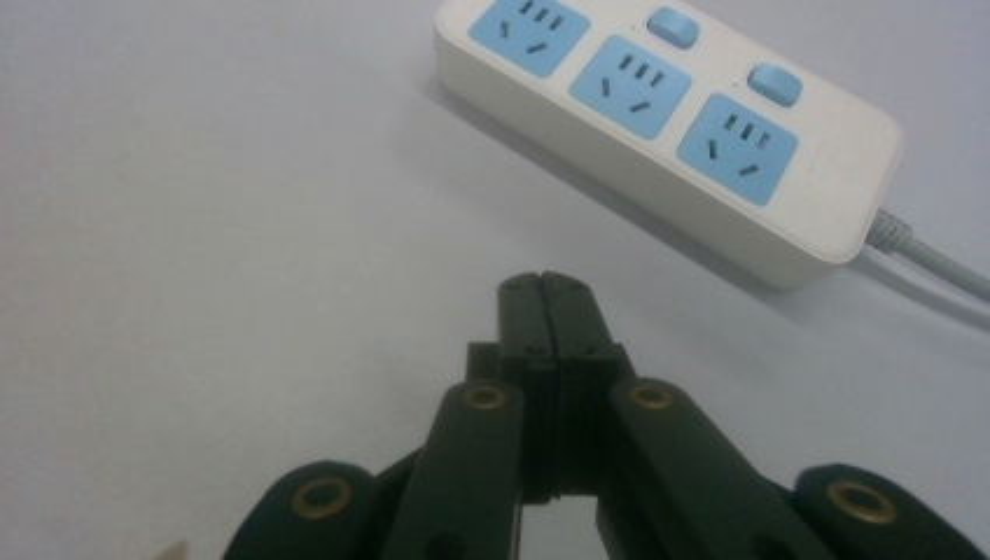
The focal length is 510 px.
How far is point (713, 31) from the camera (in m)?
0.189
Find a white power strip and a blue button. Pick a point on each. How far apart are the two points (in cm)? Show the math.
White power strip: at (689, 117), depth ≈ 17.5 cm
Blue button: at (774, 82), depth ≈ 17.9 cm
Offset across the image ≈ 3.5 cm
Depth offset = 17.9 − 17.5 = 0.4 cm
Straight-line distance = √(offset across the image² + depth offset²) = √(3.5² + 0.4²) = 3.5 cm
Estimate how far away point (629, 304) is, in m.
0.183
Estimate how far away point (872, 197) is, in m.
0.170
